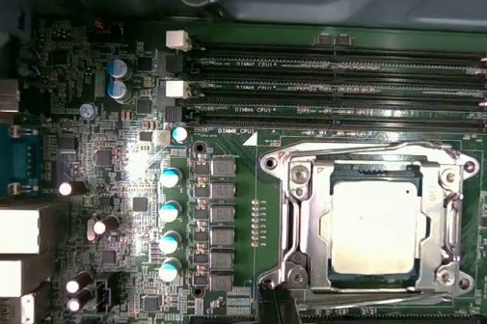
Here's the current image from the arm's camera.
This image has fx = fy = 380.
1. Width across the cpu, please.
1.6 inches, roughly.
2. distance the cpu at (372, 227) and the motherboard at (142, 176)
~4.2 inches
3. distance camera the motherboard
The motherboard sits about 6.9 inches away.
